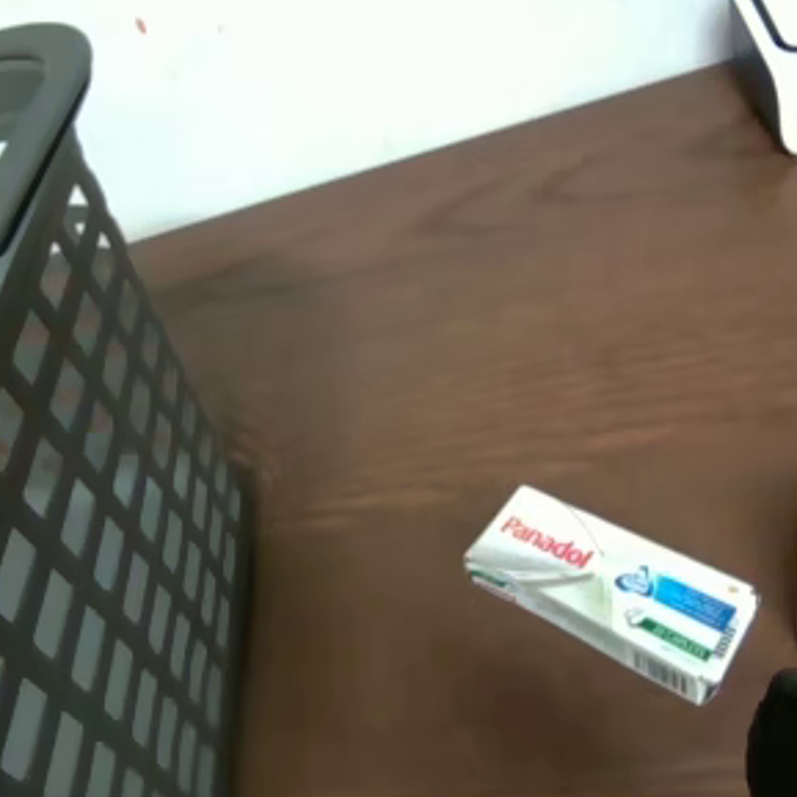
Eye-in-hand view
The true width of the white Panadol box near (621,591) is 0.051 m.
